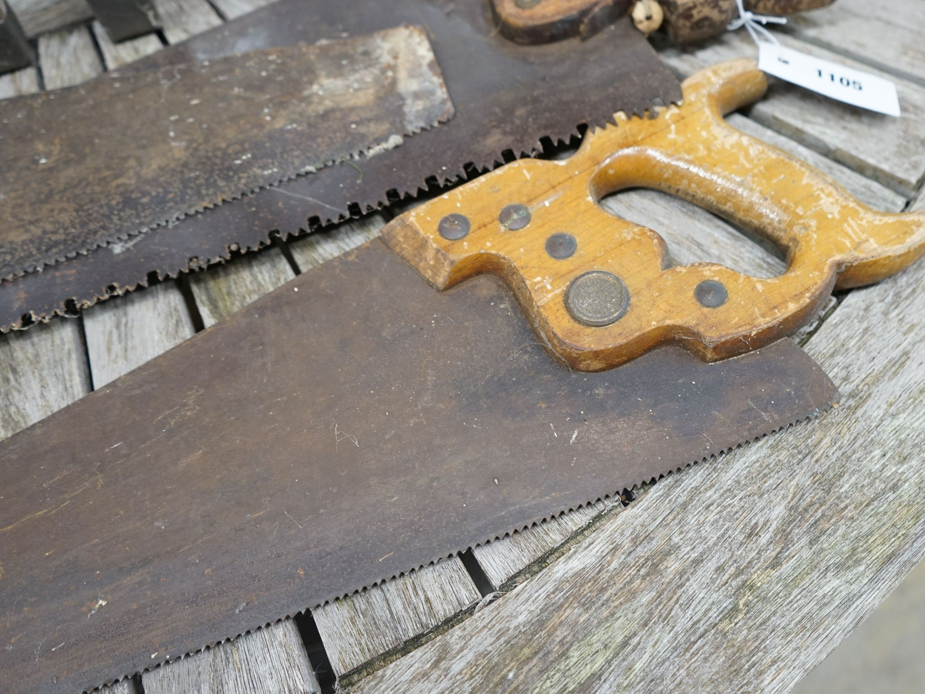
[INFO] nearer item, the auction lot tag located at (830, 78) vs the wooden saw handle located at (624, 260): the wooden saw handle
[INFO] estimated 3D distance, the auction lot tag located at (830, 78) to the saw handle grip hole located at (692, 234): 9.6 cm
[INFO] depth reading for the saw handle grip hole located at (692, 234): 36.5 cm
